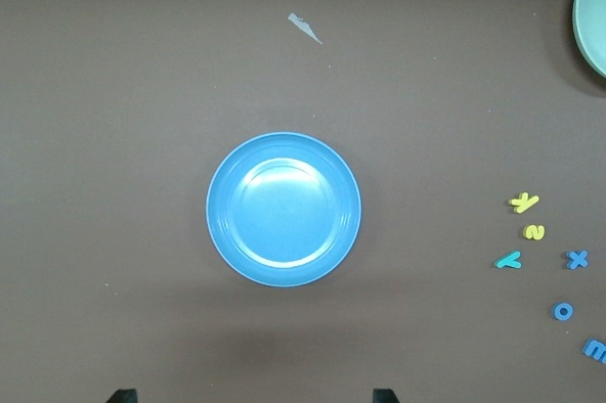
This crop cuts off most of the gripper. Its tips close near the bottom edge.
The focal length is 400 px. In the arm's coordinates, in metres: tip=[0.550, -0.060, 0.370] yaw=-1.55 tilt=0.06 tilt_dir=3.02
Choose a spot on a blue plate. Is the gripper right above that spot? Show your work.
Blue plate: pixel (284, 194)
Going straight down, the gripper lands at: (276, 254)
Gap right in the picture ≈ 0.012 m
Gap up in the picture ≈ 0.079 m
Picture right, in the arm's axes = (cos(yaw), sin(yaw)) = (cos(-1.55), sin(-1.55)) = (0.021, -1.000)
Picture up, in the arm's axes = (-sin(yaw), cos(yaw)) = (1.000, 0.021)
Move = gap right × picture right + gap up × picture up = 0.012 × (0.021, -1.000) + 0.079 × (1.000, 0.021) = (0.079, -0.010) m
New position = tip + move = (0.550, -0.060) + (0.079, -0.010) = (0.629, -0.070) m
Length of the move = √(0.079² + (-0.010)²) = 0.080 m
Lined up (within 0.02 m)? 0.080 ≥ 0.02, so no
